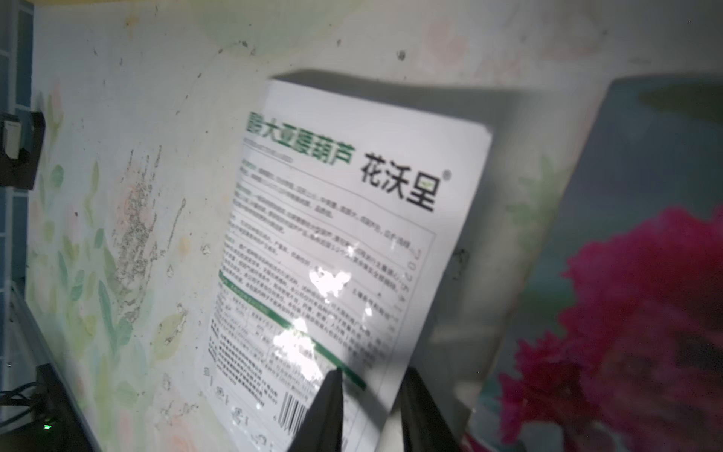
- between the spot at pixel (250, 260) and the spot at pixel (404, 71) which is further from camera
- The spot at pixel (250, 260) is further away.
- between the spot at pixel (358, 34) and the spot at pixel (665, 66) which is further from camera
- The spot at pixel (358, 34) is further away.
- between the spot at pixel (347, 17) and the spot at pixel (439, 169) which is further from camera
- The spot at pixel (347, 17) is further away.
